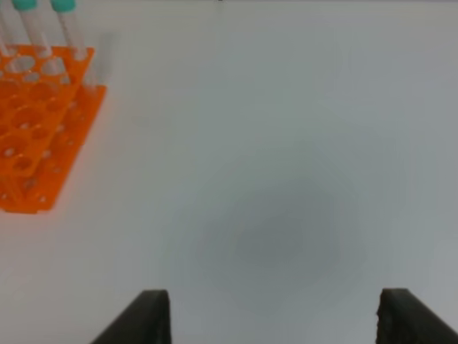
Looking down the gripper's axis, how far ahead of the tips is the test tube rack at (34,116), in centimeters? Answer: Approx. 37.4 cm.
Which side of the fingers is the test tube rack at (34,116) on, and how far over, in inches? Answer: Left: 7.4 in.
